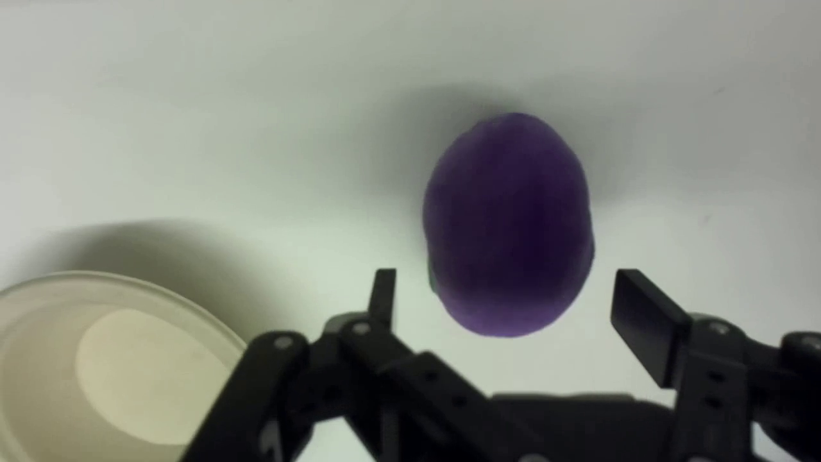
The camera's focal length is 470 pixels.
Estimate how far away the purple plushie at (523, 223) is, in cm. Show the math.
Actual size: about 5.8 cm
Opposite edges: (425, 235), (591, 215)
Size in the image = sqrt((591 - 425)^2 + (235 - 215)^2) = 167 px
Depth = focal length * actual size / size in the image = 470 * 5.8 / 167 = 16.3 cm
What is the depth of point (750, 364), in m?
0.110
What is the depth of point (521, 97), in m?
0.201
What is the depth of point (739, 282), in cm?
23.0
